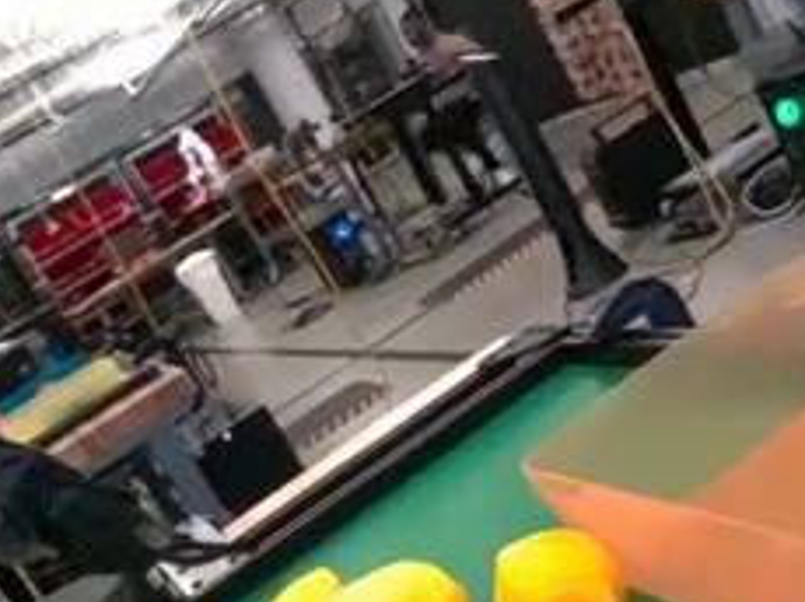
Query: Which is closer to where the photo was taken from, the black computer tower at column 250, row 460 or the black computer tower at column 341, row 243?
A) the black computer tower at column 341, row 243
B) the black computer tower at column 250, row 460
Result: B
